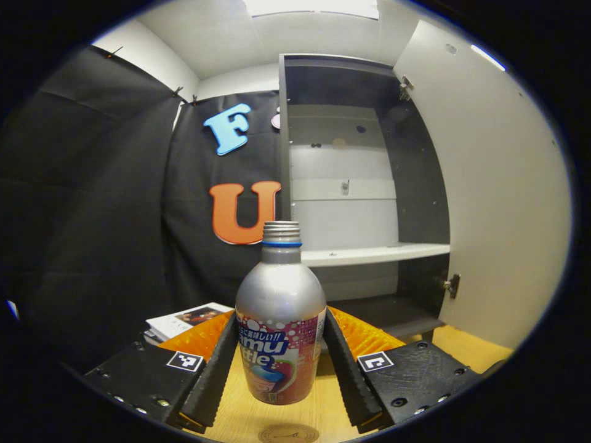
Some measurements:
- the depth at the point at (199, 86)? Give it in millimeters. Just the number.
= 1184
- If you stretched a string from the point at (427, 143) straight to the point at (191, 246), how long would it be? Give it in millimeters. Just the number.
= 921
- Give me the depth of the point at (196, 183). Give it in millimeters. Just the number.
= 791
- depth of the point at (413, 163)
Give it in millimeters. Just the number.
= 460
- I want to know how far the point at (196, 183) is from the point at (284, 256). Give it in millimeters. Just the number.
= 838
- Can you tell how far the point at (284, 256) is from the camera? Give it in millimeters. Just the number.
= 111
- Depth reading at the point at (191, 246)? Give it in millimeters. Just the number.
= 748
